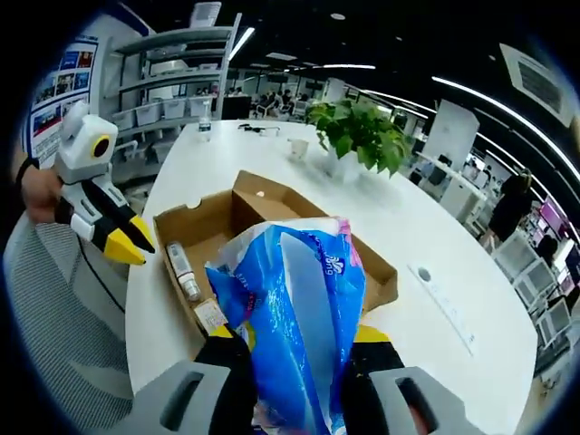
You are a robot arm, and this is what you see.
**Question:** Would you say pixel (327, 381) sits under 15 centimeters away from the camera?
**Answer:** yes

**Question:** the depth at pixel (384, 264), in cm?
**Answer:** 32.1

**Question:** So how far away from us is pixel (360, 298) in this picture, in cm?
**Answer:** 8.3

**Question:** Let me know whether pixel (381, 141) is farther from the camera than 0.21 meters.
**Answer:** yes

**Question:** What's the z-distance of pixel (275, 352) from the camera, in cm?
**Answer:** 6.3

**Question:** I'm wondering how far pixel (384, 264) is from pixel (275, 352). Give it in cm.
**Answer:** 30.6

